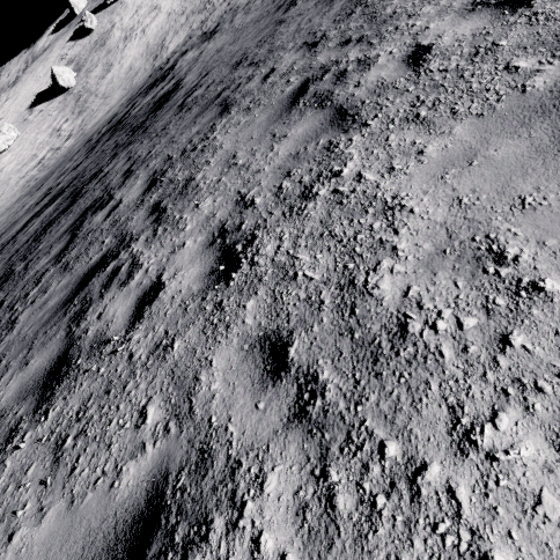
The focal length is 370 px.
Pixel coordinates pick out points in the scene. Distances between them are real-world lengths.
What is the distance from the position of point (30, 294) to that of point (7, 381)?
8.06 ft

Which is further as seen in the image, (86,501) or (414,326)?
(86,501)

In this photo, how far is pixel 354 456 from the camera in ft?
5.78

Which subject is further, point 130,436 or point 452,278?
point 130,436

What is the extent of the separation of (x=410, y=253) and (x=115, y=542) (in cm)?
243

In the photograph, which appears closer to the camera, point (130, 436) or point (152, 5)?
point (130, 436)

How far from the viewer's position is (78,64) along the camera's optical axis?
136ft

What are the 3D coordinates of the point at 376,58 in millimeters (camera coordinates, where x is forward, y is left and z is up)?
(4804, -1297, 2951)

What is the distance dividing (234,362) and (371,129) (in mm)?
2659

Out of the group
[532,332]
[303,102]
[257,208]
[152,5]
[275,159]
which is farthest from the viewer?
[152,5]

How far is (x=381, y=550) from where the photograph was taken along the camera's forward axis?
149cm

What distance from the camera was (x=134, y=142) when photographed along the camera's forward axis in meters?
11.6

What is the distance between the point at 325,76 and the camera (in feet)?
17.8

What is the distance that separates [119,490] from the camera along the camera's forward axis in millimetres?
2412

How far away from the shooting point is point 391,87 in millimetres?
4023

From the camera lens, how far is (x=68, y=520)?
2.48 metres

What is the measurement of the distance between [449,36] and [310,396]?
4373 millimetres

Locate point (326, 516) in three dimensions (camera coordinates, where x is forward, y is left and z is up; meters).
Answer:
(1.67, -0.21, -1.06)

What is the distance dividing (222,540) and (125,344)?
217 cm

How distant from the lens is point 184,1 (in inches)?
1448

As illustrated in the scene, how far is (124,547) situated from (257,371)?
3.83ft

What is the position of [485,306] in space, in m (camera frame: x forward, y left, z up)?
(1.87, -1.07, -0.13)

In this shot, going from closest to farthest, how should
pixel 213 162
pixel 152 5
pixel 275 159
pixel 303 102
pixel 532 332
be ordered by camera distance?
pixel 532 332 → pixel 275 159 → pixel 303 102 → pixel 213 162 → pixel 152 5
